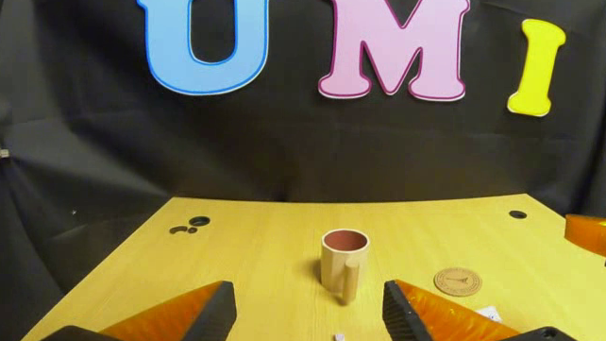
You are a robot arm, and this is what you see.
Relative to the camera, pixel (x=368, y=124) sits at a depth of 71.6 centimeters.
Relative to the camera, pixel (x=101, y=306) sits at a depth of 36.9 centimeters.
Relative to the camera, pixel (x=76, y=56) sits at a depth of 56.3 centimeters.
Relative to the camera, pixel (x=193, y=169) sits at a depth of 75.6 centimeters.
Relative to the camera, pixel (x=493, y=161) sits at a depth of 76.5 centimeters.
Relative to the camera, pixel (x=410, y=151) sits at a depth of 74.6 centimeters.
